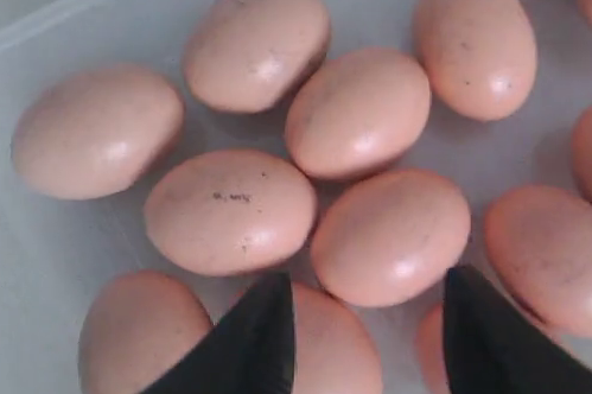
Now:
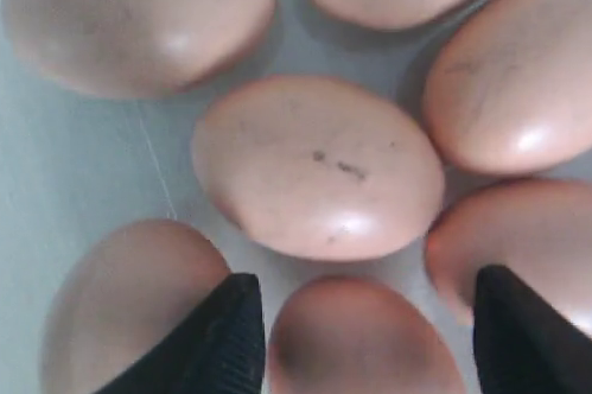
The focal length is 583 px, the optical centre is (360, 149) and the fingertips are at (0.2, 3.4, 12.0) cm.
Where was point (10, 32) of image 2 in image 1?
[17, 167]
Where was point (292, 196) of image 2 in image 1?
[205, 224]
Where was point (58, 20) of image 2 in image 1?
[47, 154]
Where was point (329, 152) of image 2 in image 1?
[222, 191]
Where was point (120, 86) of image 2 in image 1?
[91, 188]
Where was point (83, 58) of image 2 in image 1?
[65, 173]
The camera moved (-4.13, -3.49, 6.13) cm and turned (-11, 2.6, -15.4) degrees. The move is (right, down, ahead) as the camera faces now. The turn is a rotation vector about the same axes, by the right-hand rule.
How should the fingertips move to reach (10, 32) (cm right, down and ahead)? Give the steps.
In image 1: (17, 167)
Lens distortion: small
With the camera's turn undone = (17, 167) rotated by (11, -2.6, 15.4) degrees = (-6, -47)
Parallax in y = -47 − 32 = -79 px
Pixels from centre = -47 − 149 = -196 px
Depth = (focal length × move down − pixels from centre × move ahead) / parallax = (583 × (-3.49) − (-196) × 6.13) / (-79) = (-2034.67 − (-1201.48)) / (-79) = -833.19 / (-79) = 10.5 cm
Right of the camera = (x − centre x) × depth / focal length = (10 − 360) × 10.5 / 583 = -6.3 cm
Down from the camera = (y − centre y) × depth / focal length = (32 − 149) × 10.5 / 583 = -2.1 cm
Offset = (right, down, depth) − fingertips = (-6.3, -2.1, 10.5) − (0.2, 3.4, 12.0) = (-6.5, -5.5, -1.5) cm
If I closed now, would that point be between the fingertips? no
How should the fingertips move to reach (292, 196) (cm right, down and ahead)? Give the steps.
In image 1: (205, 224)
Lens distortion: small
With the camera's turn undone = (205, 224) rotated by (11, -2.6, 15.4) degrees = (177, 65)
Parallax in y = 65 − 196 = -131 px
Pixels from centre = 65 − 149 = -84 px
Depth = (focal length × move down − pixels from centre × move ahead) / parallax = (583 × (-3.49) − (-84) × 6.13) / (-131) = (-2034.67 − (-514.92)) / (-131) = -1519.75 / (-131) = 11.6 cm
Right of the camera = (x − centre x) × depth / focal length = (292 − 360) × 11.6 / 583 = -1.4 cm
Down from the camera = (y − centre y) × depth / focal length = (196 − 149) × 11.6 / 583 = 0.9 cm
Offset = (right, down, depth) − fingertips = (-1.4, 0.9, 11.6) − (0.2, 3.4, 12.0) = (-1.6, -2.5, -0.4) cm
If I closed now, would that point be between the fingertips? no
